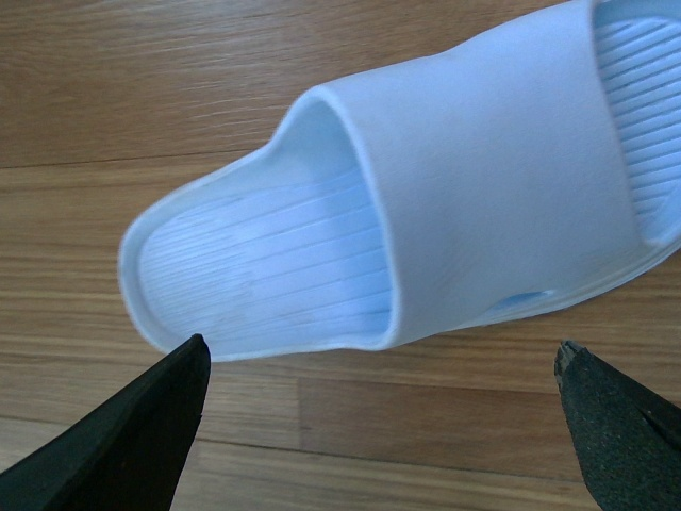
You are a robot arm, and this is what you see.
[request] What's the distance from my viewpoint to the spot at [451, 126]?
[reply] It's 113 mm away.
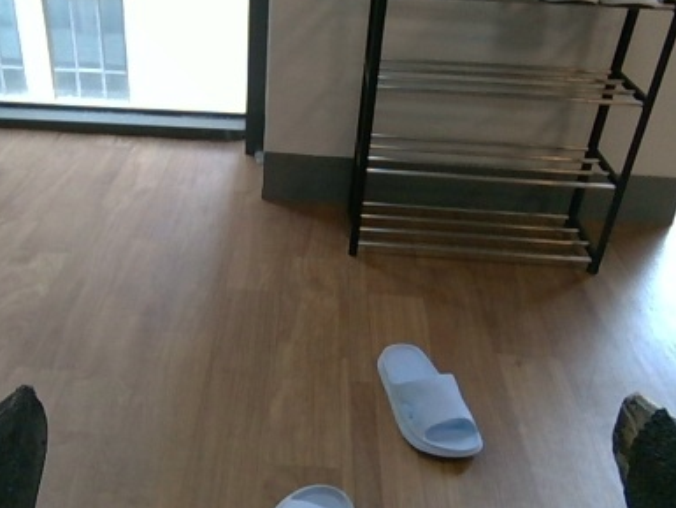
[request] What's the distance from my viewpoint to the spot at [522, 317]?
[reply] It's 1146 mm away.
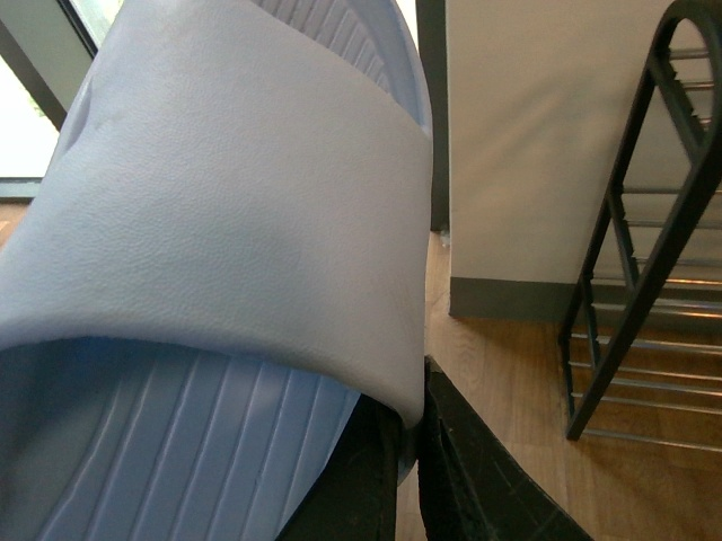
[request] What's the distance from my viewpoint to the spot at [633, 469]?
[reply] It's 596 mm away.
